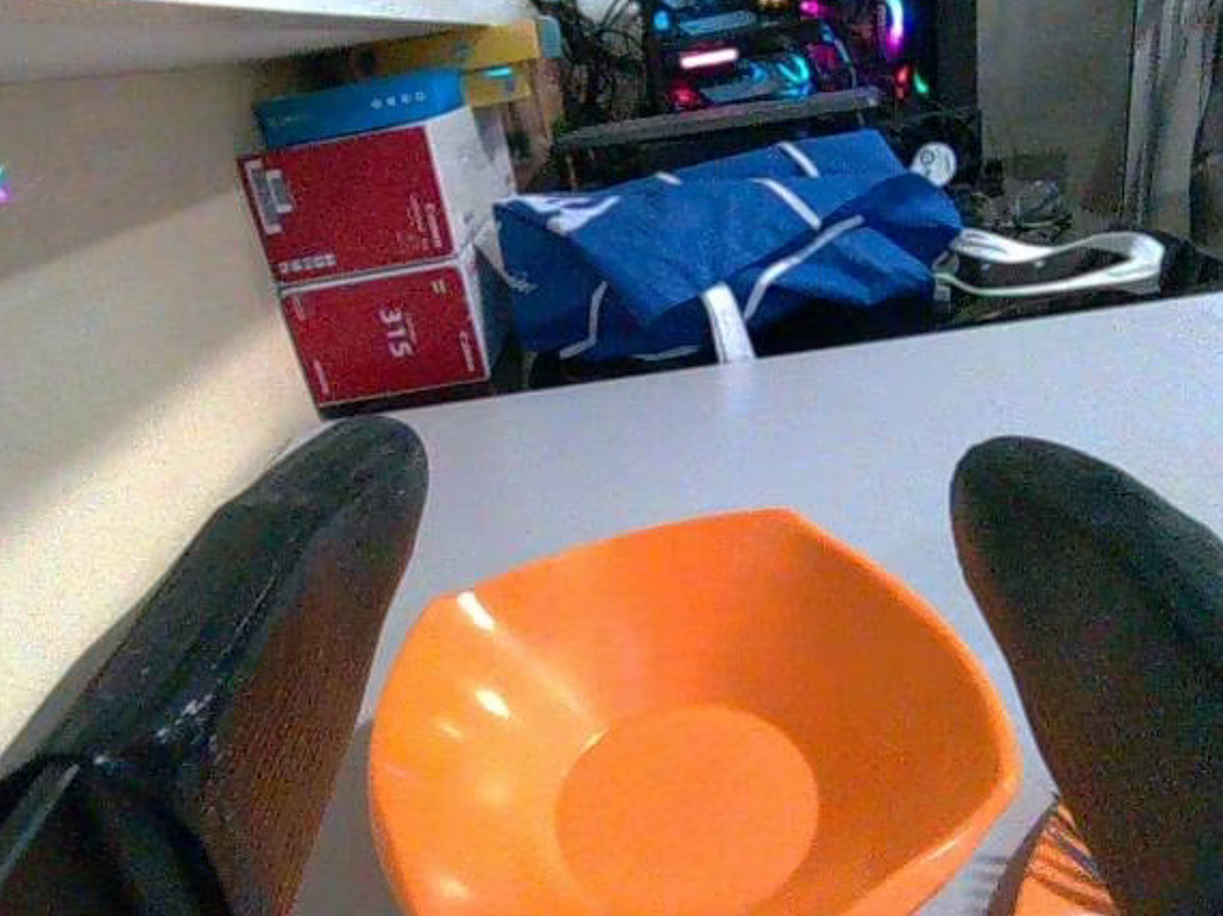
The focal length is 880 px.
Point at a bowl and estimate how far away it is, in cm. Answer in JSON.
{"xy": [704, 717], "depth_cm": 32.5}
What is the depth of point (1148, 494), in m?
0.080
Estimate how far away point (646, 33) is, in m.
1.156
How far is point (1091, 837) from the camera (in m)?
0.081
